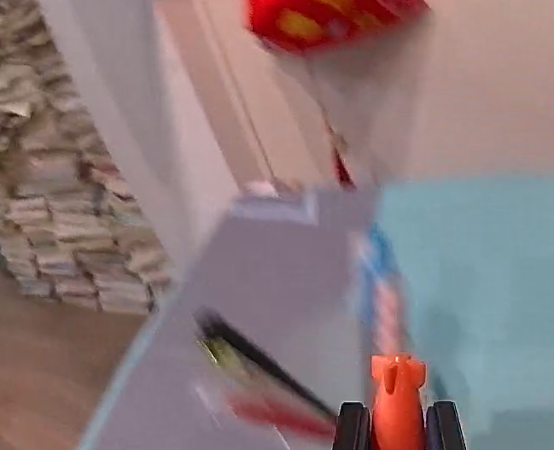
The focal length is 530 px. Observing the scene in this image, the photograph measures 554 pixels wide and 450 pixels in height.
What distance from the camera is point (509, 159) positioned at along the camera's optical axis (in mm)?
626

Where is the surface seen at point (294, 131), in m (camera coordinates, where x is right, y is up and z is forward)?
(0.022, 0.133, 0.751)

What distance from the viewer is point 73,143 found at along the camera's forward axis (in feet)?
3.396

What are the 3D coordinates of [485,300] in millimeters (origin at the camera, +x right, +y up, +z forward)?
(140, -50, 332)

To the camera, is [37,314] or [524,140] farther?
[37,314]

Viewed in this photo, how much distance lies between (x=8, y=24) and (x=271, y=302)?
84.0 centimetres

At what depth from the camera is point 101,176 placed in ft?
3.512

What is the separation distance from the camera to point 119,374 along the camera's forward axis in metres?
0.411

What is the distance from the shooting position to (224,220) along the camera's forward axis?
536mm

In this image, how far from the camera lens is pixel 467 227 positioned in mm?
397

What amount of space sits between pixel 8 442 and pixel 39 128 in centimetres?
79.9

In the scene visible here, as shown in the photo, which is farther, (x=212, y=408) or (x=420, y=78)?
(x=420, y=78)

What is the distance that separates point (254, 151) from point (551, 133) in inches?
16.92

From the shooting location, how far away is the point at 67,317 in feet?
4.960

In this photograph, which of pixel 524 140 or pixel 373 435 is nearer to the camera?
pixel 373 435

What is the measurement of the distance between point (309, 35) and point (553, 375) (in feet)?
1.268

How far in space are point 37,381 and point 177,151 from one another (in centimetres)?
93.9

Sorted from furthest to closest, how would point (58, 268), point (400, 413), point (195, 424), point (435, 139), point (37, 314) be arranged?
point (37, 314)
point (58, 268)
point (435, 139)
point (195, 424)
point (400, 413)

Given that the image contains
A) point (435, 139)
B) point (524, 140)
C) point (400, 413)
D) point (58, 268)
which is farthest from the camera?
point (58, 268)

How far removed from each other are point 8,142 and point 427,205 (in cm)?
109.1

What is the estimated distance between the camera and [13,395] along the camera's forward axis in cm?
133.6

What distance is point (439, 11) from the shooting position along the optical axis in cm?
54.5

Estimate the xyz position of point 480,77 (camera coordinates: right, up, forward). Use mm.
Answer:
(232, 181, 574)
